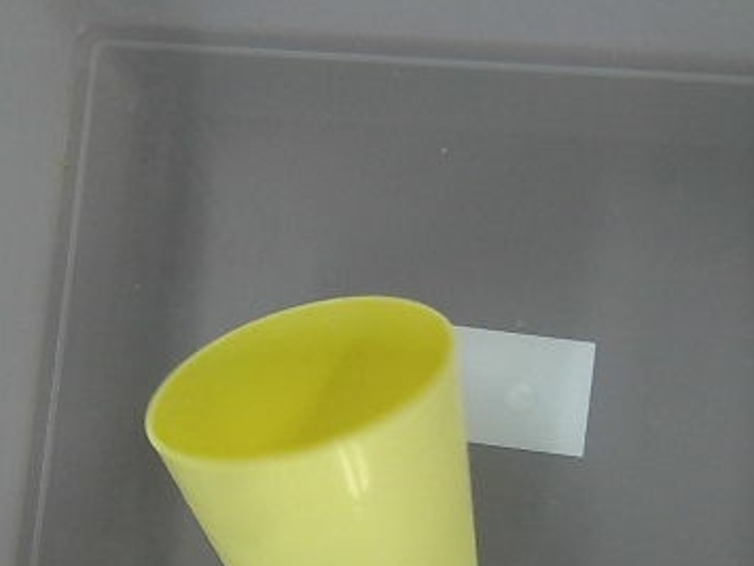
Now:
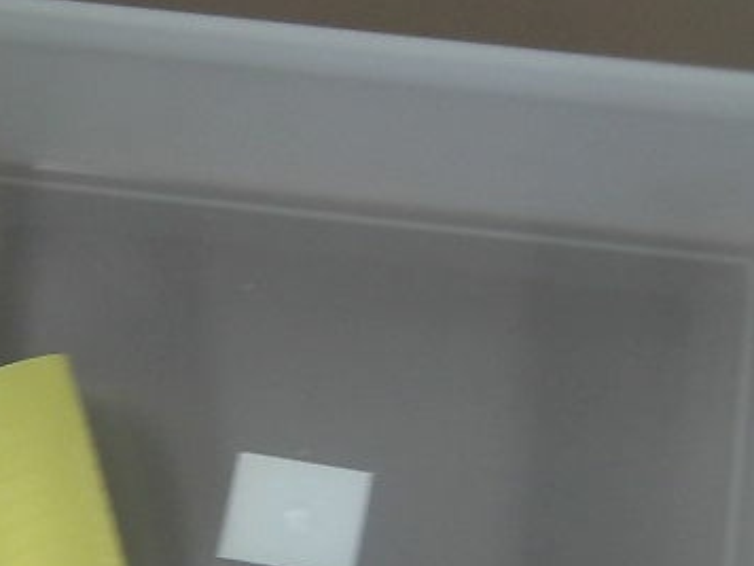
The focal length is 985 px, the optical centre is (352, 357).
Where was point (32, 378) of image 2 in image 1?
moved
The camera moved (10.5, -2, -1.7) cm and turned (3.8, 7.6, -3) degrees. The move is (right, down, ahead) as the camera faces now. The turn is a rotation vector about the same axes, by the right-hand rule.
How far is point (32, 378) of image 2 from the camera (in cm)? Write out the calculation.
Same point in image 1: it moved, so can't triangulate
Depth ≈ 28.4 cm
